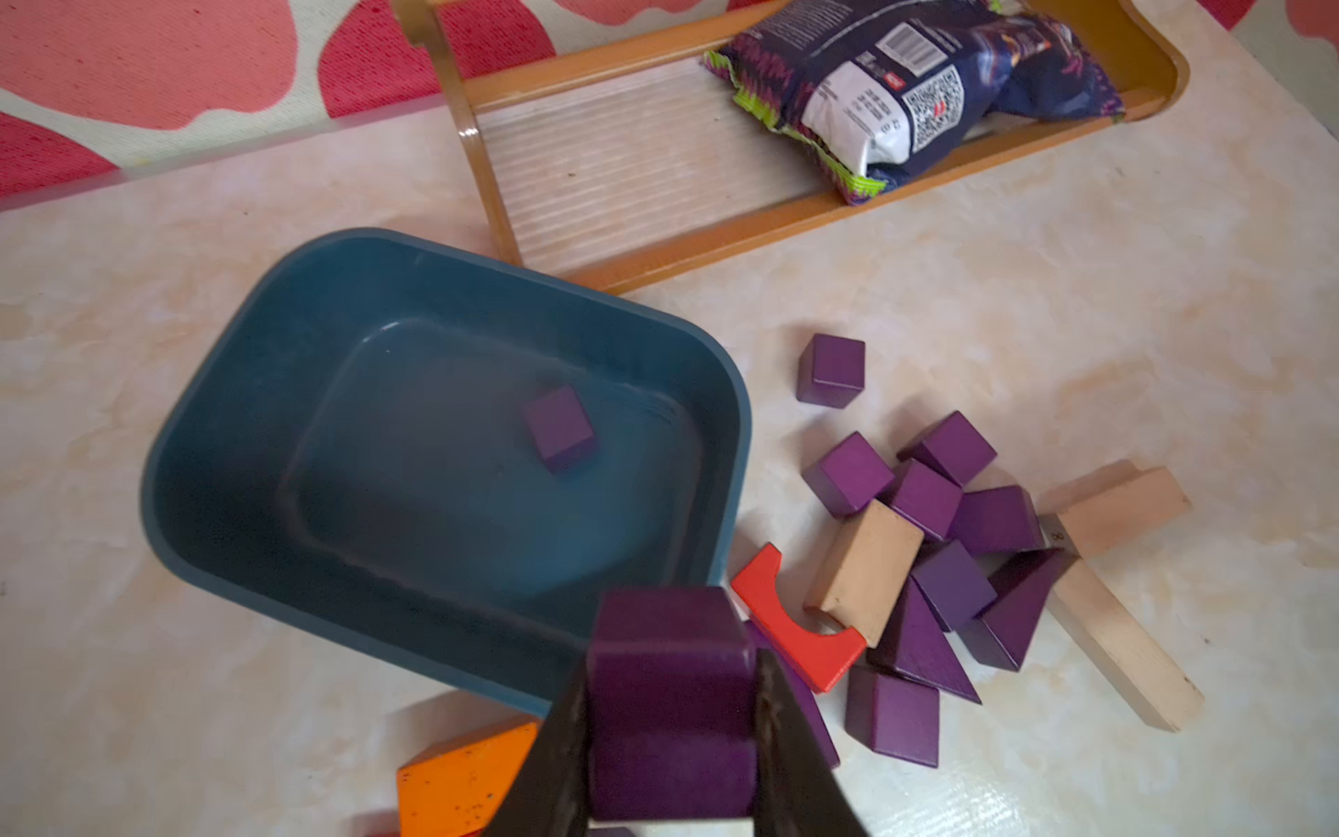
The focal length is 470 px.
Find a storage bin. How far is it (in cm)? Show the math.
Pixel: (231, 434)
Edges: (195, 375), (726, 557)
Size in the image = √((726 - 195)² + (557 - 375)²) = 561 px
True size ≈ 24.4 cm
Depth = focal length × true size / size in the image = 470 × 24.4 / 561 = 20.4 cm
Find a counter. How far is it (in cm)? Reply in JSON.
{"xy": [182, 688], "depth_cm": 22.5}
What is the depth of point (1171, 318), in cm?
30.7
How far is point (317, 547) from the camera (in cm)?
24.5
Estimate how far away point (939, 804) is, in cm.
22.0
